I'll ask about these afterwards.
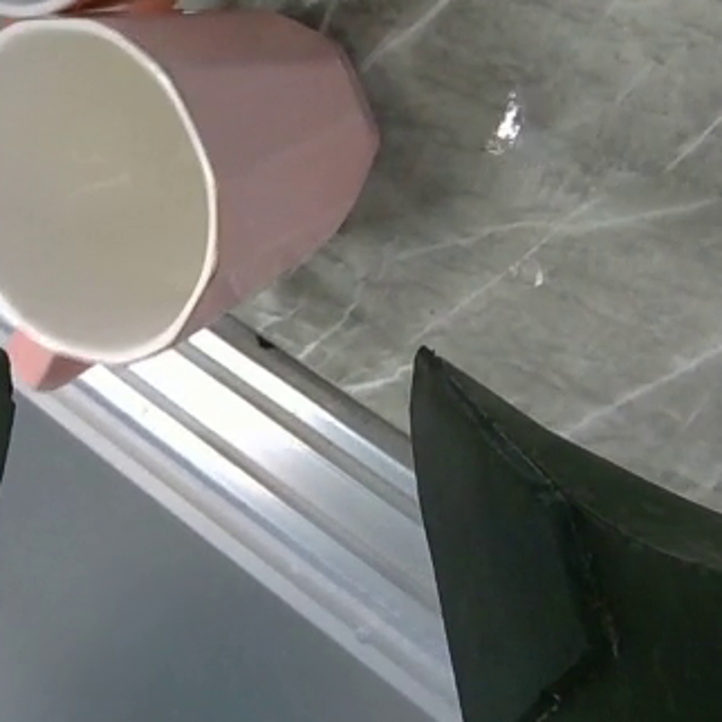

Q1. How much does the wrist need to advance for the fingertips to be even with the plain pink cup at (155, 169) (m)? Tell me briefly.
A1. About 0.086 m.

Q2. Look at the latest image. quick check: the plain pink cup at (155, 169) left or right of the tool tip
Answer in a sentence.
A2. I'd say left.

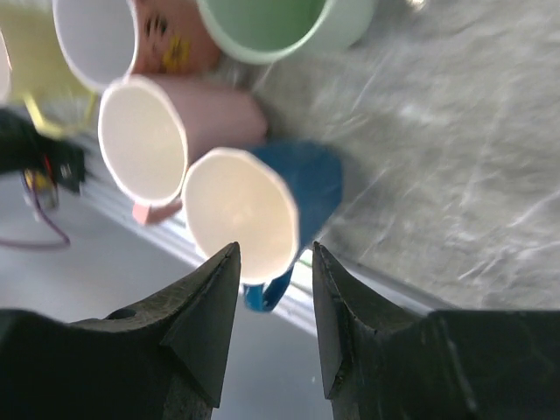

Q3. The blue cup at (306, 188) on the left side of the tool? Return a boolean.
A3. false

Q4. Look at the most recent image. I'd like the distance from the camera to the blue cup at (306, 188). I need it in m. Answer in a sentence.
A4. The depth is 0.199 m.

